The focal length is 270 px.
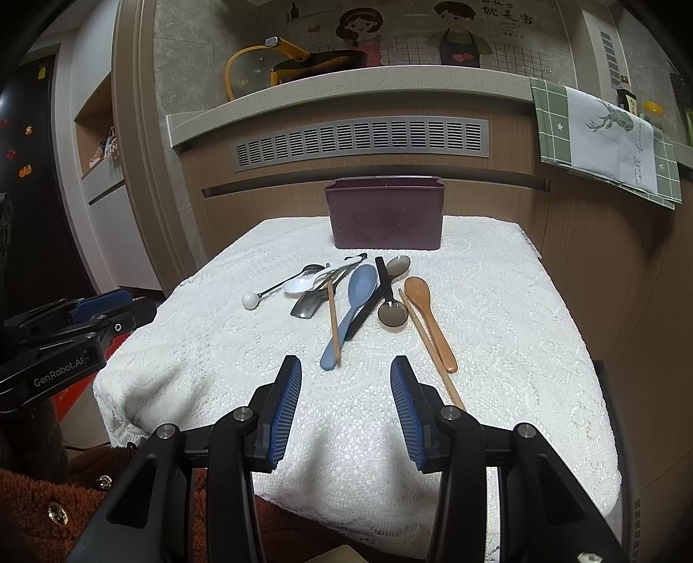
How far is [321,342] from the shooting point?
269 mm

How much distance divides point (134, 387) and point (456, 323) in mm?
376

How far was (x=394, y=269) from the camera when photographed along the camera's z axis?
0.351 meters

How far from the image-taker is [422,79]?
14.09 inches

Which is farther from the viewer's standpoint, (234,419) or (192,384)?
(192,384)

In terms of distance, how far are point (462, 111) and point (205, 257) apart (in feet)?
2.672

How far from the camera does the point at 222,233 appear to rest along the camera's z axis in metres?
0.713

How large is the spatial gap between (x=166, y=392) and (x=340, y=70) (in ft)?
2.839

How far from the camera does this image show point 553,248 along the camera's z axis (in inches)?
18.54

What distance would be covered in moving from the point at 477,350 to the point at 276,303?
0.244 metres

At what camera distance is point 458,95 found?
37.4cm

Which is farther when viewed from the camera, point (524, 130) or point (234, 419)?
point (524, 130)

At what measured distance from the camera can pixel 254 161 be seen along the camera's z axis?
565mm

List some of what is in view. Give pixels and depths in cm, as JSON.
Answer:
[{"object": "wooden spoon", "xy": [429, 316], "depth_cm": 27.3}, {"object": "chopstick", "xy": [332, 321], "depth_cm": 28.8}, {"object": "white spoon", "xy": [303, 284], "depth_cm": 35.1}, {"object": "purple divided holder", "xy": [386, 215], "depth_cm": 39.3}, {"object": "blue spoon", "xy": [353, 303], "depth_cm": 31.2}, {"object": "ball-ended metal spoon", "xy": [250, 300], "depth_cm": 32.8}]

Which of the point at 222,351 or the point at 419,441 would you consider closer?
the point at 419,441

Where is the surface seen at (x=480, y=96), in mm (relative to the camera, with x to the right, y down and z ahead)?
(262, -380, 359)

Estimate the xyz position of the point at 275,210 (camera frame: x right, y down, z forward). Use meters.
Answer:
(-0.172, -0.208, 0.627)

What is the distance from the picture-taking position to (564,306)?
25.2cm
